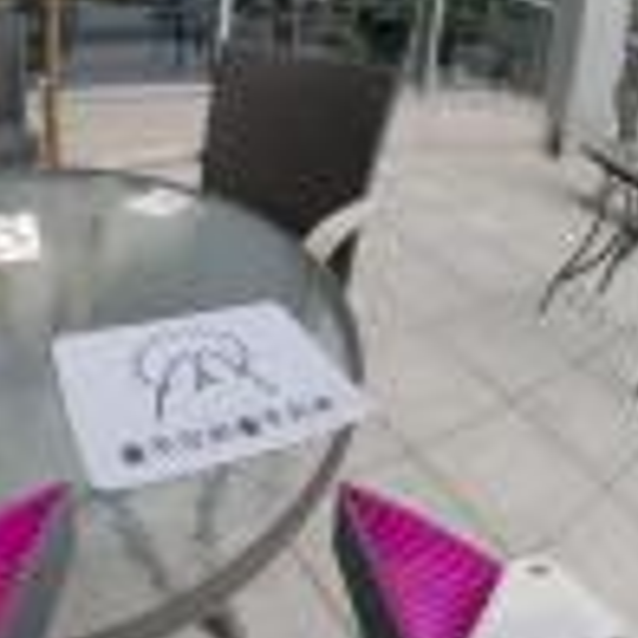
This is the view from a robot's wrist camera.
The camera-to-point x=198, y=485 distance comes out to 17.2 in.
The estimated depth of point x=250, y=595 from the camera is 44.5 in.
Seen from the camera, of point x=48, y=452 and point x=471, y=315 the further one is point x=471, y=315.
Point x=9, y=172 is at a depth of 35.7 in.
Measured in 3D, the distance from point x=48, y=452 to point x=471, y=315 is 80.8 in.
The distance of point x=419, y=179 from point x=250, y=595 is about 119.0 in.
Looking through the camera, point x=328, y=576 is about 47.5 in away.
